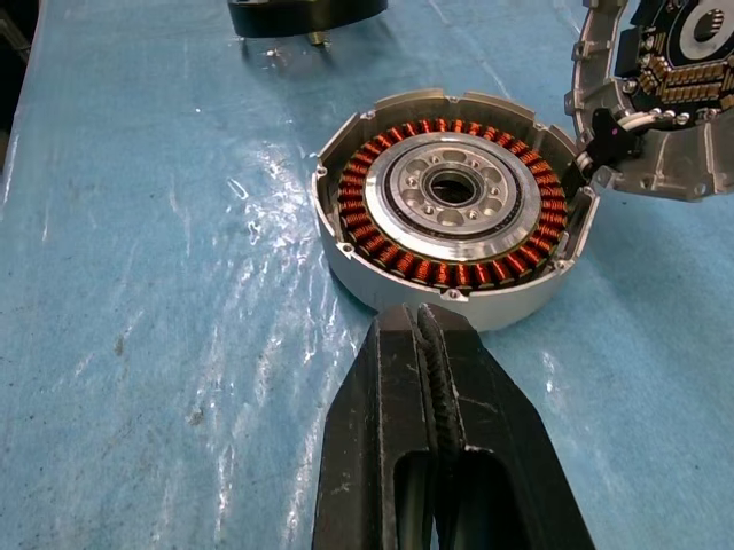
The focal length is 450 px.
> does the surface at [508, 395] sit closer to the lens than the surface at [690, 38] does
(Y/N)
Y
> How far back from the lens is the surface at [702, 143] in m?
0.12 m
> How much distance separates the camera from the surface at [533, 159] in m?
0.17 m
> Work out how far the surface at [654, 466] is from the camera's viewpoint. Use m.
0.13 m
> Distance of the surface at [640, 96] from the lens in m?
0.14 m
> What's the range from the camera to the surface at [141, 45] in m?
0.25 m
